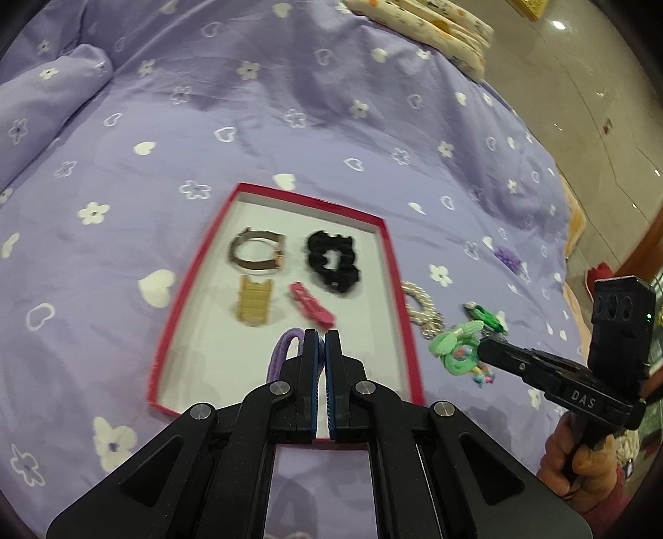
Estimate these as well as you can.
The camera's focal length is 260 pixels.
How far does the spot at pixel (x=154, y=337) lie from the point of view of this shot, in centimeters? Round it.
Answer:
About 17 centimeters
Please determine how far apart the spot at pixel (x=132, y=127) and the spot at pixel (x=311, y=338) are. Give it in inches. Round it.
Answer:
About 19 inches
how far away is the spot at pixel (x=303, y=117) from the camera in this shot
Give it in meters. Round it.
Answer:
About 0.43 meters
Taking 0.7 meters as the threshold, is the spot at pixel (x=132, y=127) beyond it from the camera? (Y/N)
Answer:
N
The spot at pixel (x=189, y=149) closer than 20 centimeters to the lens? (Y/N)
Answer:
N
